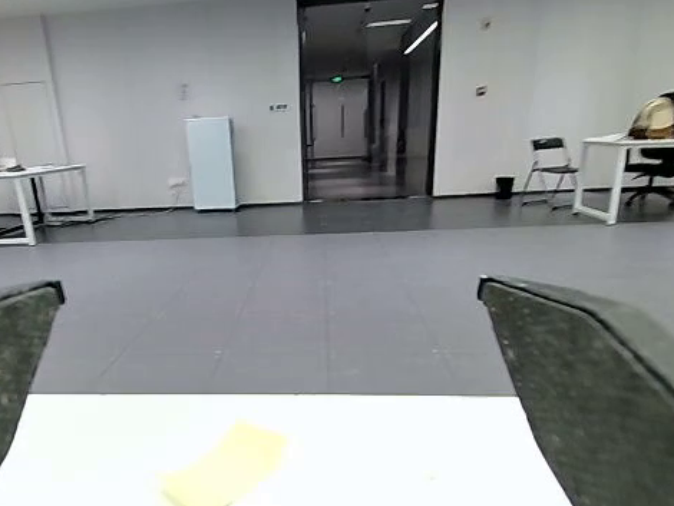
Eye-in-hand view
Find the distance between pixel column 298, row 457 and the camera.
0.313 meters.
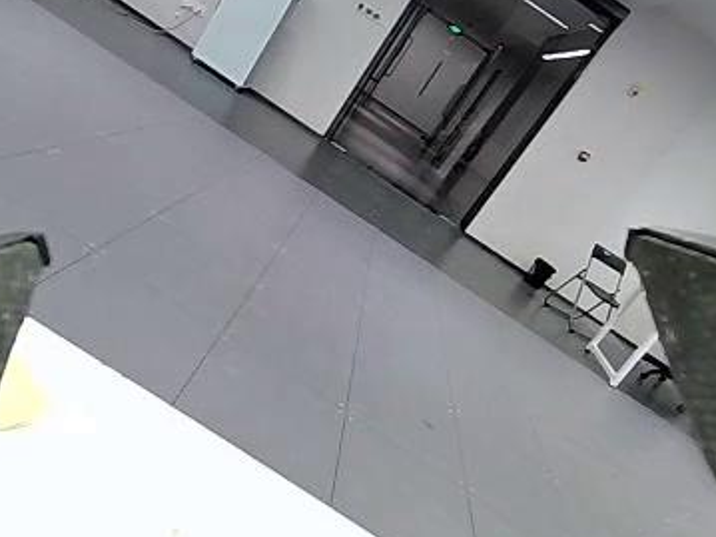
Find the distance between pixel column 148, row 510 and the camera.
0.363 meters.
